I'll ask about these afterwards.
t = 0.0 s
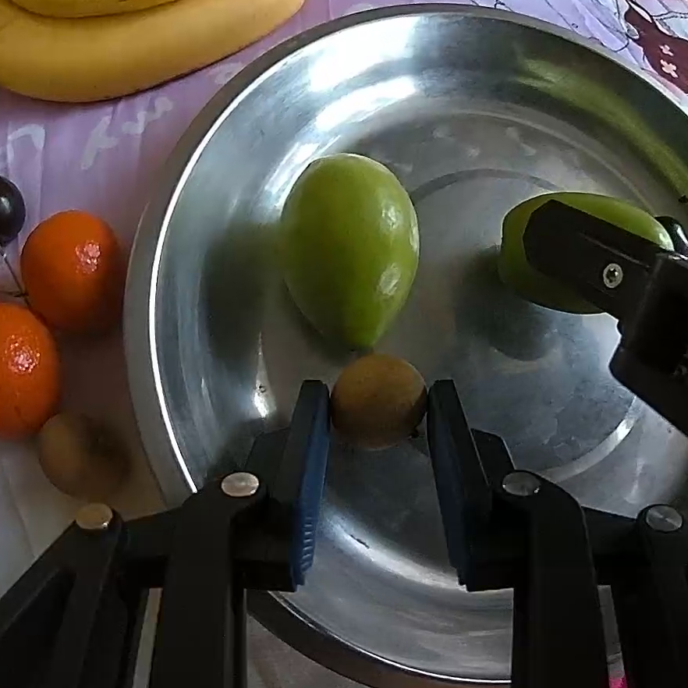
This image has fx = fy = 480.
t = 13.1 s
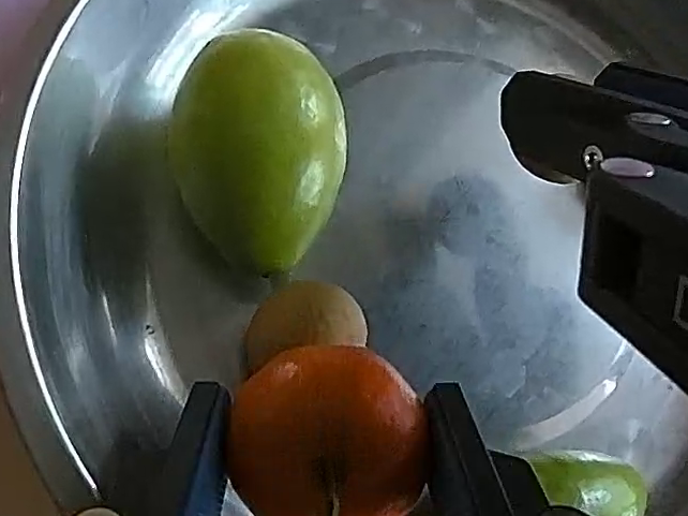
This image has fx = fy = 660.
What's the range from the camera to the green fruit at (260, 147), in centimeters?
About 13.3 cm
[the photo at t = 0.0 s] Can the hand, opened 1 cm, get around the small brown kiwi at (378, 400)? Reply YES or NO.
NO
